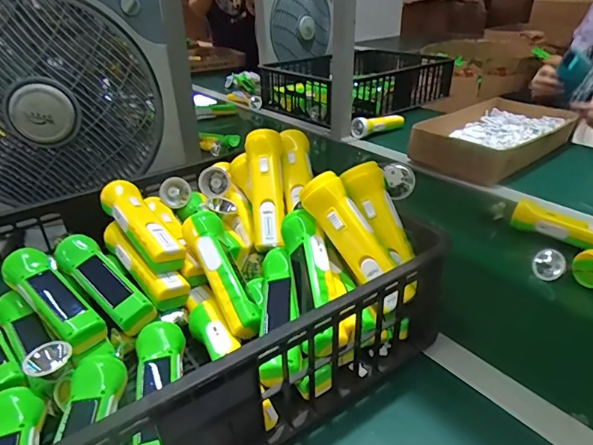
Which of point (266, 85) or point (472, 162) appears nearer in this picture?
point (472, 162)

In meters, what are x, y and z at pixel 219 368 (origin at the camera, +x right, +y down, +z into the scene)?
(-0.058, 0.109, 0.325)

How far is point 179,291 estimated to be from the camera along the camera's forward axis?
0.516 metres

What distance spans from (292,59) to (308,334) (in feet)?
4.484

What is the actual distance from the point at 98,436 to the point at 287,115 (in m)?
1.215

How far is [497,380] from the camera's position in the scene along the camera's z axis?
0.473 meters

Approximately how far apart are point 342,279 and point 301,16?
4.369 feet

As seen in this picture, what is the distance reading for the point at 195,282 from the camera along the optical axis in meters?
0.544

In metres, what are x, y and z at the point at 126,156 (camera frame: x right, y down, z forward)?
(-0.287, -0.111, 0.738)

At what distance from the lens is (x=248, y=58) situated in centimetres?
219.0

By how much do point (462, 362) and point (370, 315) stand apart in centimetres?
13.9

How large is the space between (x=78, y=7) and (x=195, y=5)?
1.719m

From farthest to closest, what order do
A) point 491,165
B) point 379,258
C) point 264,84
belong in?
point 264,84 > point 491,165 > point 379,258

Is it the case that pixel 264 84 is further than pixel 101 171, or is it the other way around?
pixel 264 84

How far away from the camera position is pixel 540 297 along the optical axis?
2.109 ft

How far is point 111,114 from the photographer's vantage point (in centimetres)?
66.5

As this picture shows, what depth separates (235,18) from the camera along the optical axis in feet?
7.323

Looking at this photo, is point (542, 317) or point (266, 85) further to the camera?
point (266, 85)

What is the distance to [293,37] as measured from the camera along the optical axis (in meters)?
1.579

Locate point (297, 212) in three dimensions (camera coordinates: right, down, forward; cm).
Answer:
(0.1, -1.2, 51.3)

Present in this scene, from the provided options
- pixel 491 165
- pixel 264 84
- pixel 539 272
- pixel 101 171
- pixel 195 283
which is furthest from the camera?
pixel 264 84

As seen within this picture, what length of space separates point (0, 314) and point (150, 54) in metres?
0.413

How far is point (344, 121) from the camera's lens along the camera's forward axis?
115.3 centimetres
